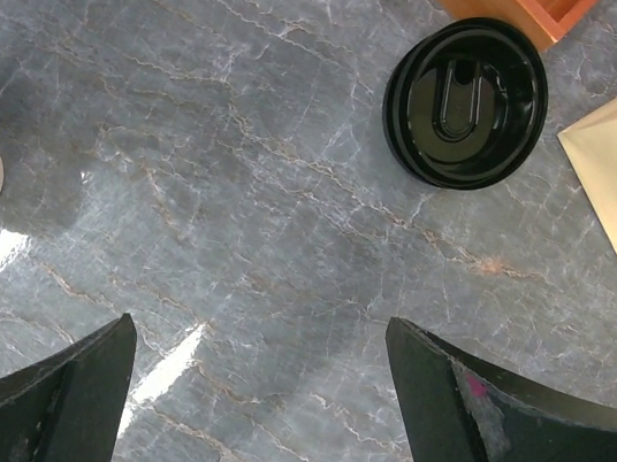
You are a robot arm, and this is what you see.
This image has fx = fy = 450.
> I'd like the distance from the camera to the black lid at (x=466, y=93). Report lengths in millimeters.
258 mm.
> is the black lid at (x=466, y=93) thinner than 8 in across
Yes.
